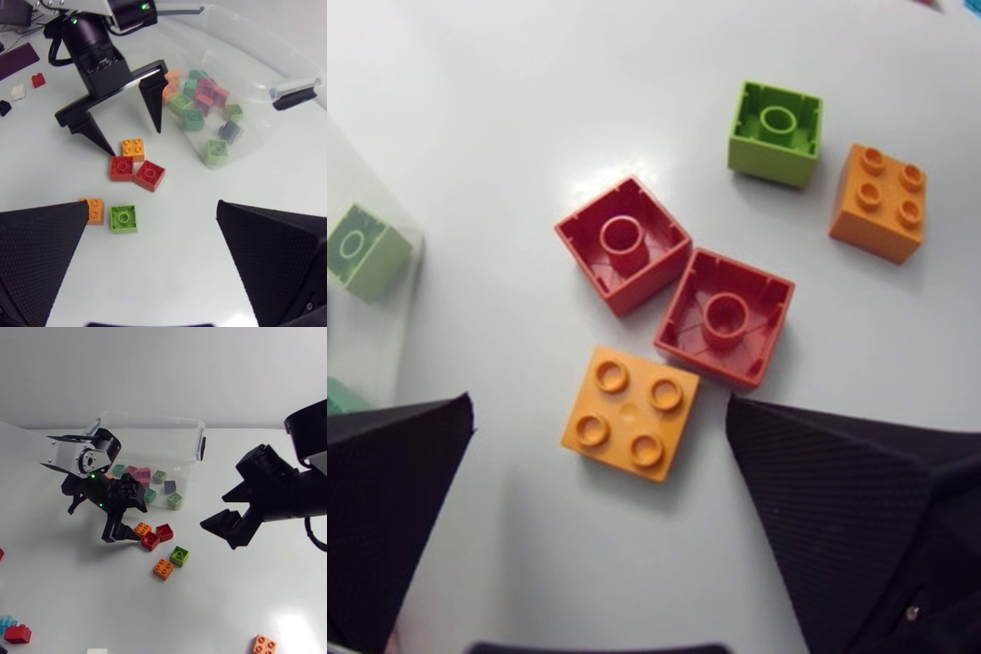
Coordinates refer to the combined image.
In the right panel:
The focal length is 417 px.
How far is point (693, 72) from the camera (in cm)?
16.9
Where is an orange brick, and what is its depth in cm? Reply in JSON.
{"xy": [629, 413], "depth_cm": 11.2}
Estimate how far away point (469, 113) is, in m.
0.193
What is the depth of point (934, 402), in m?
0.105
